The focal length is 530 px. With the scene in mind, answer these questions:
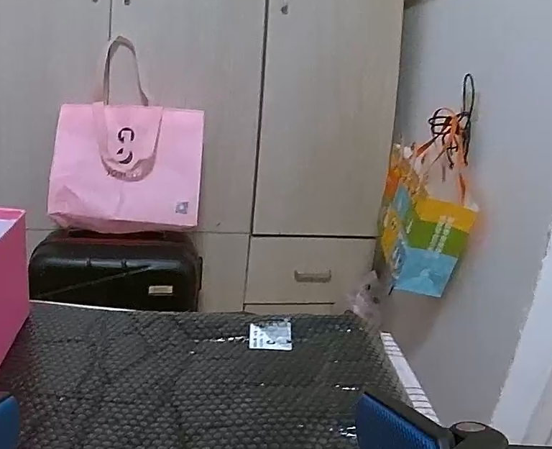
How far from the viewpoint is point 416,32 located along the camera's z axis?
4.207 feet

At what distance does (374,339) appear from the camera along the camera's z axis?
0.538 m

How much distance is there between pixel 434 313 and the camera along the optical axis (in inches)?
43.26

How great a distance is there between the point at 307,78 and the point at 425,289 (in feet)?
1.859

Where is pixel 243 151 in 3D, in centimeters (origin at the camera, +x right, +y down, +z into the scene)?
(-7.5, -17.3, 126.6)

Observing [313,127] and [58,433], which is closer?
[58,433]

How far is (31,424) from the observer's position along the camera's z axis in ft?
1.135

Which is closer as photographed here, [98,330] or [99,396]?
[99,396]

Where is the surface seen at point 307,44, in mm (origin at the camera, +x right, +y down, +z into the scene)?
(86, -427, 1229)

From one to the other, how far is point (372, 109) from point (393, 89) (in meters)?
0.077

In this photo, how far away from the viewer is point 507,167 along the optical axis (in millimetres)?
873

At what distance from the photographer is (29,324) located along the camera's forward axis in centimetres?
48.7

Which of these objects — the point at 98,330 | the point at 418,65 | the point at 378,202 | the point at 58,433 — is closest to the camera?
the point at 58,433

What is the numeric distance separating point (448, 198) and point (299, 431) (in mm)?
682

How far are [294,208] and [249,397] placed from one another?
93.9 centimetres

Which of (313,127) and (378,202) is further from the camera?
(378,202)

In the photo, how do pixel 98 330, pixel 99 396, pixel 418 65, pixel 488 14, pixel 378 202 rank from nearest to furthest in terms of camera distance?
pixel 99 396 < pixel 98 330 < pixel 488 14 < pixel 418 65 < pixel 378 202

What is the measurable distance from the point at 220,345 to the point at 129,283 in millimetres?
600

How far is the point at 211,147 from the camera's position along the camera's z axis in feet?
4.077

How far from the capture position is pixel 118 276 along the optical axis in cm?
103.9

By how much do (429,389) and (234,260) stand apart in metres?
0.572

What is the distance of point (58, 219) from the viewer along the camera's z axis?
1.060 m

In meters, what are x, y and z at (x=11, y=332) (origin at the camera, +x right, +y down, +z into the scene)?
(-0.240, 0.097, 0.441)
